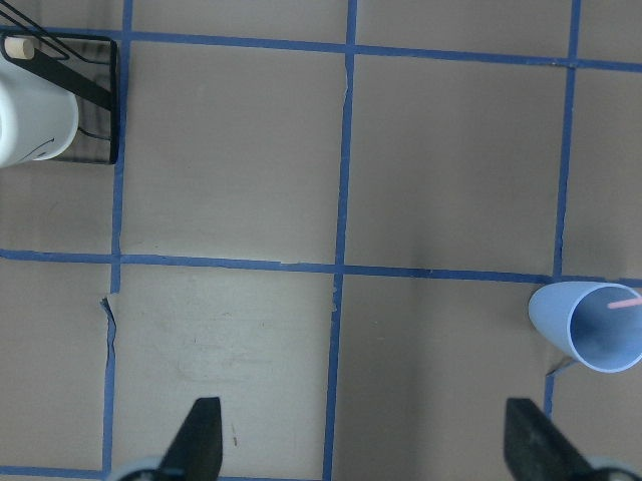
### From the wrist camera view, how far is the cup at (569,313) from the fingertips (cm)? A rough figure will do.
33 centimetres

### Could you estimate how far the pale-pink chopstick at (618,306) is from the fingertips of the gripper (cm)? A rough figure will do.
40 centimetres

